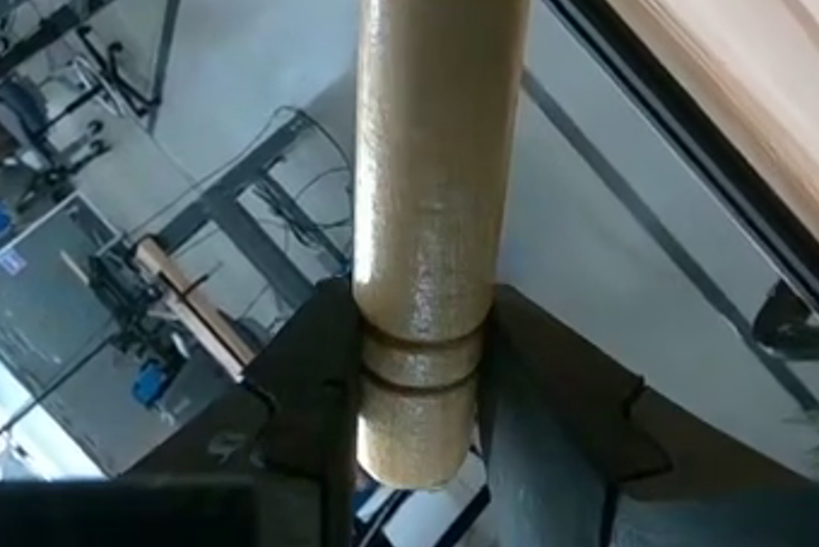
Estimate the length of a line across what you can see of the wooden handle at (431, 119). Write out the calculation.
Actual size: about 1.5 cm
Edges: (360, 118), (512, 122)
Size in the image = sqrt((512 - 360)^2 + (122 - 118)^2) = 152 px
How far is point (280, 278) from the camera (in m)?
2.980
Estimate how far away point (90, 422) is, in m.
4.117
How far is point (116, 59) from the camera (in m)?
4.457
